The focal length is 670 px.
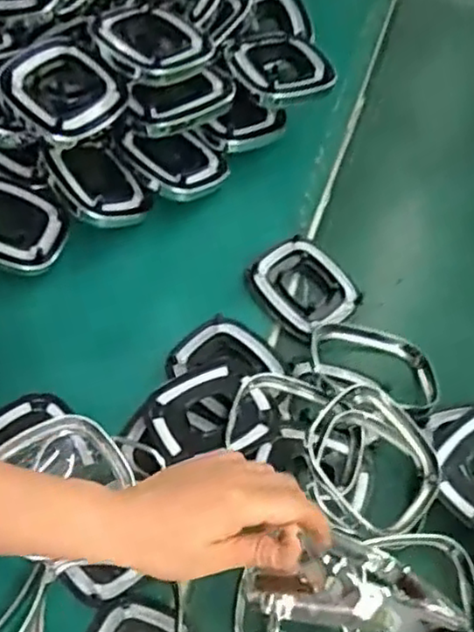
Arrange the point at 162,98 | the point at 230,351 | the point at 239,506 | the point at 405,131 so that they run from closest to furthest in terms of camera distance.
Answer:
the point at 239,506, the point at 230,351, the point at 162,98, the point at 405,131

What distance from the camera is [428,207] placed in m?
0.78

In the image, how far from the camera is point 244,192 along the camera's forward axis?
0.74m

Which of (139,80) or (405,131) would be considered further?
(405,131)

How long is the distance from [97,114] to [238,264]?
0.19m

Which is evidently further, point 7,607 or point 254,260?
point 254,260

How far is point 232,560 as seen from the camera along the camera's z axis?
0.38 metres

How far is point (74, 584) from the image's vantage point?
0.52 m

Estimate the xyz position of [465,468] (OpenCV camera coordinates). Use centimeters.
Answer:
(20.1, 13.8, 59.4)

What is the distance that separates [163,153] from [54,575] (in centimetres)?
44.8

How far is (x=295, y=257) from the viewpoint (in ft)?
2.32

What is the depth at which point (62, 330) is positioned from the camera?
2.184 feet

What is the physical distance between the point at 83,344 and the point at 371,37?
1.695 ft

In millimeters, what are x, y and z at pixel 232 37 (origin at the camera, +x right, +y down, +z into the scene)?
(-10, -282, 779)

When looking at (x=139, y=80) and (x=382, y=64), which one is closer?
(x=139, y=80)

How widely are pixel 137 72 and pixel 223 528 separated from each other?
0.48m

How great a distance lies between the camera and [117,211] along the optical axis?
69.3 cm

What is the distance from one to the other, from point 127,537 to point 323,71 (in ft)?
1.82

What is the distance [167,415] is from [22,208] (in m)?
0.27

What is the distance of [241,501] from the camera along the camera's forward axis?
1.281 feet

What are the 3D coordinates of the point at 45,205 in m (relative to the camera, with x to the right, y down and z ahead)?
(-0.197, -0.106, 0.701)

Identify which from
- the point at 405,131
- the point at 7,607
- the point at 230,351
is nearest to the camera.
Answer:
the point at 7,607

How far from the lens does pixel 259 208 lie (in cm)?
72.9
